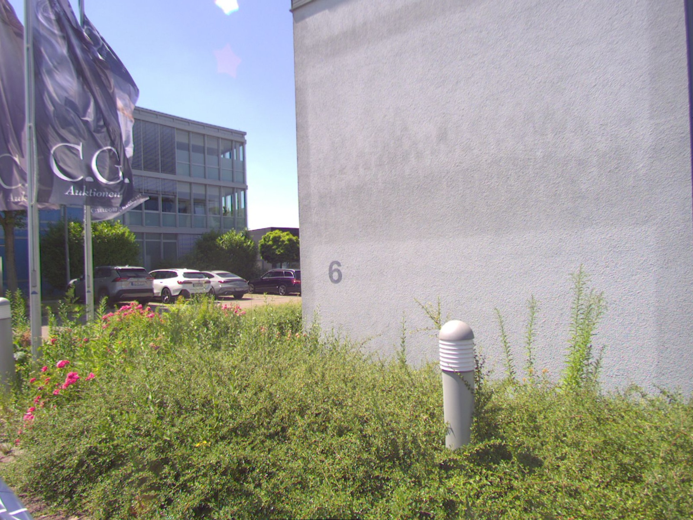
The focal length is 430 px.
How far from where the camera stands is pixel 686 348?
5.01m

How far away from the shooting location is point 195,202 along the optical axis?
35.8m

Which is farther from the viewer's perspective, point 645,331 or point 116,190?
point 116,190

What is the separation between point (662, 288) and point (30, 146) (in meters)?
7.78

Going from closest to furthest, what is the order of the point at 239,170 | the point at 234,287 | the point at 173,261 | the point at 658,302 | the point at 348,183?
1. the point at 658,302
2. the point at 348,183
3. the point at 234,287
4. the point at 173,261
5. the point at 239,170

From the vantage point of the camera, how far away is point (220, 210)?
32279mm

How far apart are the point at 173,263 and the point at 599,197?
84.0 feet

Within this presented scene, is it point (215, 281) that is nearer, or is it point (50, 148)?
point (50, 148)

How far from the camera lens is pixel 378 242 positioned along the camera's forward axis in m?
7.17

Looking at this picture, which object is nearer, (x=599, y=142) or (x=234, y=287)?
(x=599, y=142)

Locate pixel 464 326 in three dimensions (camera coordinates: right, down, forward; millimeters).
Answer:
(1702, 936, 6376)

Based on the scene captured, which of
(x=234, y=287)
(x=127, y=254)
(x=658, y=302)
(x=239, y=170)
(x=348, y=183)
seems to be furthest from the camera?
(x=239, y=170)

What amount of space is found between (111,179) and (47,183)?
2.39 feet

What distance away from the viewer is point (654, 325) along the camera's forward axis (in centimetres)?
515

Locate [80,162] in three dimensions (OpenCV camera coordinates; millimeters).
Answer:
(-3530, -1257, 5547)

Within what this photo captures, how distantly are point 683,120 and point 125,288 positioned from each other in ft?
56.2

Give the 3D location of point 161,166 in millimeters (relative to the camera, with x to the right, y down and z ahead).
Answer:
(-12594, -6193, 28798)

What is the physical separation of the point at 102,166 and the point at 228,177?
28435 millimetres

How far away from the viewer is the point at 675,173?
5.03 meters

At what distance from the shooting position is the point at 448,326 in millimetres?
6526

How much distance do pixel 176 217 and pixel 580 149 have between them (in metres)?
28.2

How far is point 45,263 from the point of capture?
20.5 m

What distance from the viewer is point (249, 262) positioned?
2925 centimetres
